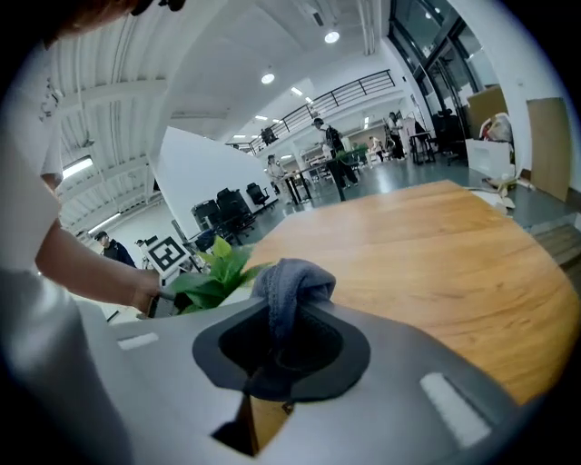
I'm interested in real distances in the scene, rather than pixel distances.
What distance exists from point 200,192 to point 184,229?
109.0 cm

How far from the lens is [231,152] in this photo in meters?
4.434

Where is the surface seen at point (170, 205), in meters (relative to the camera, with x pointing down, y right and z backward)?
(-0.452, -2.344, -2.242)

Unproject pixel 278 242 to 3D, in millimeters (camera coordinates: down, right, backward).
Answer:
(71, -44, -659)

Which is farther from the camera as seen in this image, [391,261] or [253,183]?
[253,183]

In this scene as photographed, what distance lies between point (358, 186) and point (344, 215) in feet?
9.226

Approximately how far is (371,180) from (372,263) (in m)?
3.476

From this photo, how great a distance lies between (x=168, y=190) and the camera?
2231 mm

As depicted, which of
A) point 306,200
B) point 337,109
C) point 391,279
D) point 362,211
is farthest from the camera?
point 337,109

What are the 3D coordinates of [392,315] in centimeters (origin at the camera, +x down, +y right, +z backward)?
(14.5, 17.5, -17.2)

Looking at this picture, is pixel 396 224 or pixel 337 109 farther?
pixel 337 109

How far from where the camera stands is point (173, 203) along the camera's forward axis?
230.3cm

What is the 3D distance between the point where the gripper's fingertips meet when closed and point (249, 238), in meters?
2.759

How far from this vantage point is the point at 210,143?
144.19 inches

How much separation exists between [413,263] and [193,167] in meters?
4.181

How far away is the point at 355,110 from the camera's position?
4.236 m

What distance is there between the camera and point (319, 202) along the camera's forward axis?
3011 mm

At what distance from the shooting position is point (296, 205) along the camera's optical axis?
368.1 cm

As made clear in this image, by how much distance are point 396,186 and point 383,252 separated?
251.2 cm

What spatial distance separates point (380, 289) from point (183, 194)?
353.5 centimetres

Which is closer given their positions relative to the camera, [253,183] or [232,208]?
[232,208]

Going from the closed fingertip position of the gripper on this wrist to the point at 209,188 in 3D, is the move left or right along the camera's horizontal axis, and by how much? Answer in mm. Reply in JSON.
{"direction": "left", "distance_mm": 2084}

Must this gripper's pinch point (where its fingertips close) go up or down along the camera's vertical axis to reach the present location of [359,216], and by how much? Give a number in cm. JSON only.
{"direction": "up", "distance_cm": 10.3}

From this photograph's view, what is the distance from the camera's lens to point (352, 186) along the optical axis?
3056mm

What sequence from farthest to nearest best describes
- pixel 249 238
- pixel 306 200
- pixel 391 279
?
pixel 306 200
pixel 249 238
pixel 391 279

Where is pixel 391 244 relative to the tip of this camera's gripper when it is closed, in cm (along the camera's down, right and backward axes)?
(-0.8, 28.9, -21.0)

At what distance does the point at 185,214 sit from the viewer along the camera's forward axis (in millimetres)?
2529
